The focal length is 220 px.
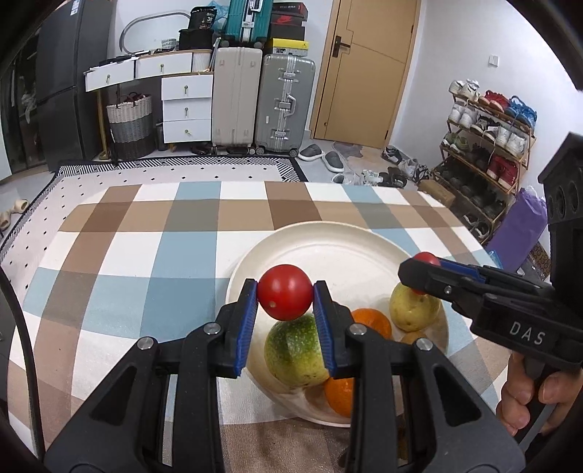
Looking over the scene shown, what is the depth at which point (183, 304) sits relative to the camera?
186mm

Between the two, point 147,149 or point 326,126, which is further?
point 326,126

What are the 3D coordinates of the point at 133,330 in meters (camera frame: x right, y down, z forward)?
(-0.137, 0.092, 0.152)

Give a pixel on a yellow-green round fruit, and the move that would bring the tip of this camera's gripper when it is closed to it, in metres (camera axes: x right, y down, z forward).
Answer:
[410, 309], offset (0.110, 0.038, 0.035)

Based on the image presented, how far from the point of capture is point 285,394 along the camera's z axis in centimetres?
13.2

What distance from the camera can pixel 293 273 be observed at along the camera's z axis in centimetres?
11.2

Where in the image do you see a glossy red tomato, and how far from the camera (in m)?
(285, 292), 0.107 m

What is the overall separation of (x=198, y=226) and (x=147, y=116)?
1733 mm

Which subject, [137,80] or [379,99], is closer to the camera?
[137,80]

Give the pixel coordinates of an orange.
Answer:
[374, 322]

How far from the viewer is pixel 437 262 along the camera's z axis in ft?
0.434

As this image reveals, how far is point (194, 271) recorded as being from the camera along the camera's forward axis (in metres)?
0.218

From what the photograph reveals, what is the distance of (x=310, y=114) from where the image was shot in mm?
2086

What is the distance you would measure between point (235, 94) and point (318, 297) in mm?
1701

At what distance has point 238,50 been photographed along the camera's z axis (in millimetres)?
1171

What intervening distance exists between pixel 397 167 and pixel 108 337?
7.714ft

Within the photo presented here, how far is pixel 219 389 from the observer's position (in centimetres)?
13.4

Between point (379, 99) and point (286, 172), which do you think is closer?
point (286, 172)

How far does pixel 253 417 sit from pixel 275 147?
180.3 cm

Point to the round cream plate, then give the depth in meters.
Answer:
(368, 240), 0.258 meters

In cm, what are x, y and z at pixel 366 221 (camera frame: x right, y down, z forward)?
(12.5, -1.0, 33.4)
